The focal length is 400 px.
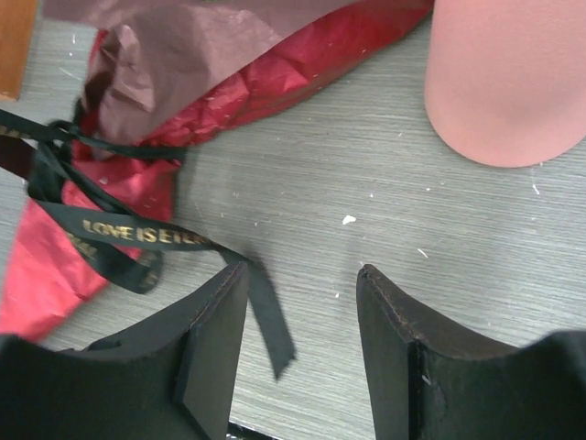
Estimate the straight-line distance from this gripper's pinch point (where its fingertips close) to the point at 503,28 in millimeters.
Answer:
124

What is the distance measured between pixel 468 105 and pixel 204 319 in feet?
0.64

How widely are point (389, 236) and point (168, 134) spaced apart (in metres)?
0.20

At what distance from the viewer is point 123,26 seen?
0.28 m

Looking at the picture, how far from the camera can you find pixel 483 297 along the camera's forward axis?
28.9cm

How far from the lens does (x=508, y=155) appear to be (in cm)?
25.7

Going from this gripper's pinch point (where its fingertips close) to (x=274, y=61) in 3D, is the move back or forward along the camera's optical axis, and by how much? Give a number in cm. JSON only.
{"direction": "forward", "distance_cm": 12.7}

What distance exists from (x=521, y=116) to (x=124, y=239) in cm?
25.4

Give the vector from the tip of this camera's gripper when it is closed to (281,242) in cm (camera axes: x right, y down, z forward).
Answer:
(-1.2, -0.1, 19.4)

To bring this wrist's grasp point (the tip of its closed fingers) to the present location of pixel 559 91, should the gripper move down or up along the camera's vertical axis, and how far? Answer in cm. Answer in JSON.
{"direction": "up", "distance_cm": 7.8}

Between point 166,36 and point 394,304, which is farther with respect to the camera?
point 166,36

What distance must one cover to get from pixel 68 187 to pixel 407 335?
0.27 metres

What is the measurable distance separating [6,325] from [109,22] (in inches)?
11.43

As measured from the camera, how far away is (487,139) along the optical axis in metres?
0.24

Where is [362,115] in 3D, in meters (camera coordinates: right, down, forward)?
(0.059, -0.088, 0.333)

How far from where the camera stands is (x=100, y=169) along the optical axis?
31.7 centimetres

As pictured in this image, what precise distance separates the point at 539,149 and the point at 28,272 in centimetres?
41.4

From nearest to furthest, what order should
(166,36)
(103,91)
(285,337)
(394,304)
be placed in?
(394,304) → (166,36) → (103,91) → (285,337)

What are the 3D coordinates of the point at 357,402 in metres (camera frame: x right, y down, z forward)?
(0.051, 0.145, 0.308)

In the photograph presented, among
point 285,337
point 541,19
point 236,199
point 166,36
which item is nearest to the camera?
point 541,19

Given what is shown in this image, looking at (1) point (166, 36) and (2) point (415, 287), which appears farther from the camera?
(2) point (415, 287)

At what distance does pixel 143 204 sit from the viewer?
1.079ft

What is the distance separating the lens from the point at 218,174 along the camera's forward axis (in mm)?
369

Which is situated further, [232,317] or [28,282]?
[28,282]

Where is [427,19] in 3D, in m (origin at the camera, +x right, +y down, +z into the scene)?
(0.111, -0.165, 0.323)

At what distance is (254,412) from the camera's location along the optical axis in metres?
0.33

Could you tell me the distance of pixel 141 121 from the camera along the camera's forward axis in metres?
0.29
